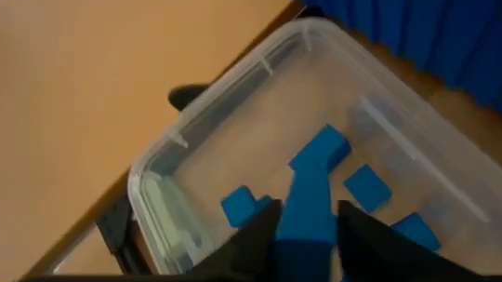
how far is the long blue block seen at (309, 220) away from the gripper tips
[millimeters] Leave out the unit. 25
